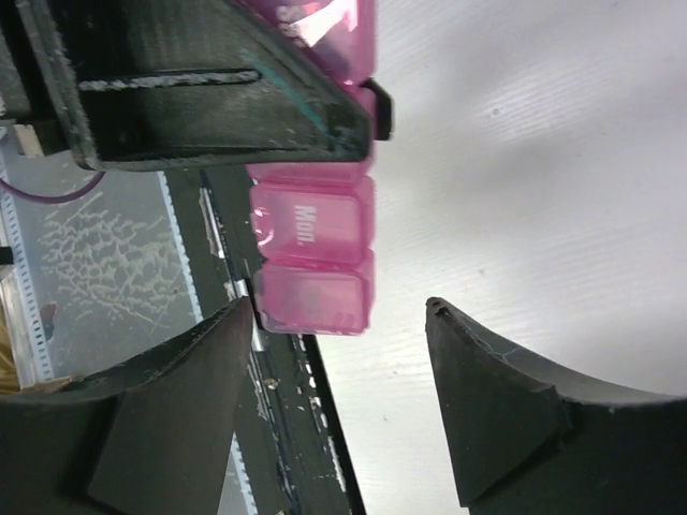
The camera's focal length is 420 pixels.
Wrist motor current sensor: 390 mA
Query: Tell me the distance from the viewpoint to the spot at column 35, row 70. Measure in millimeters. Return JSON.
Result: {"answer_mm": 113}
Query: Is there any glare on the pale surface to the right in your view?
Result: Yes, a soft, bright sheen
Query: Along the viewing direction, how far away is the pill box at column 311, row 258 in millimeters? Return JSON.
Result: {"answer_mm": 142}
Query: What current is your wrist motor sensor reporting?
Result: My wrist motor sensor is reporting 390 mA.
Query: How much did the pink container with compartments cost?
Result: Can't tell from the photo
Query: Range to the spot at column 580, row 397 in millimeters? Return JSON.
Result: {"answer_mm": 63}
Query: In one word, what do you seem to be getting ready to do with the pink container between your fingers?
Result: Grasping
